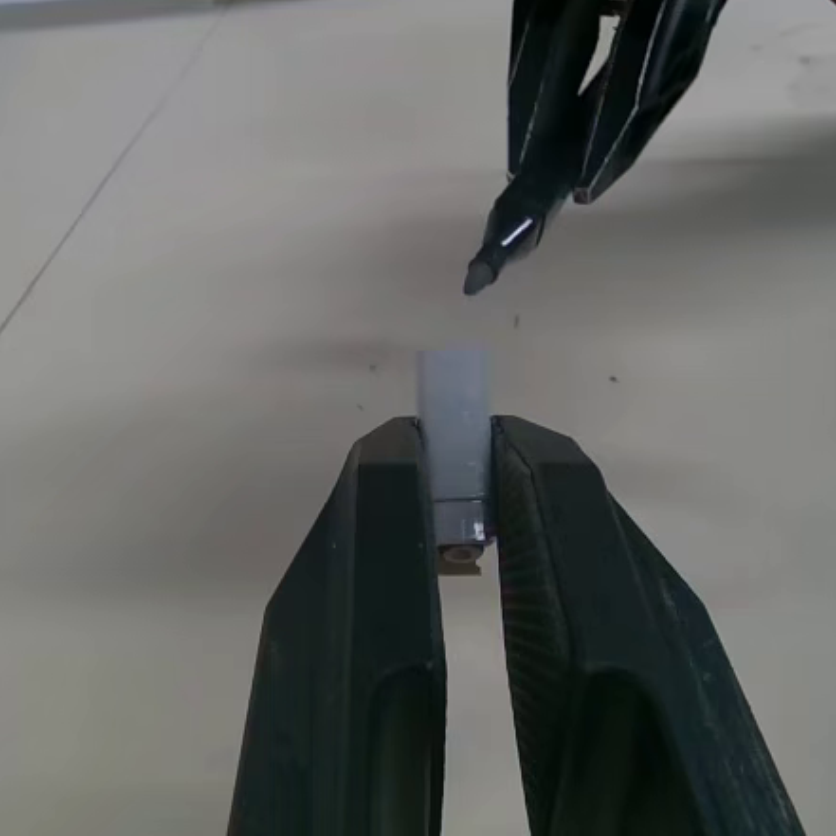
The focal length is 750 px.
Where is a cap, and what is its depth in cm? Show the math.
Position in the image: (454, 423)
Edge pixels: (450, 349), (460, 544)
Span in the image = √((460 − 450)² + (544 − 349)²) = 195 px
True span ≈ 2.5 cm
Distance = focal length × true span ÷ span in the image = 750 × 2.5 ÷ 195 = 9.6 cm
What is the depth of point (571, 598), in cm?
6.4
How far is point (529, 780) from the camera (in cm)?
7.2
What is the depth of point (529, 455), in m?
0.082
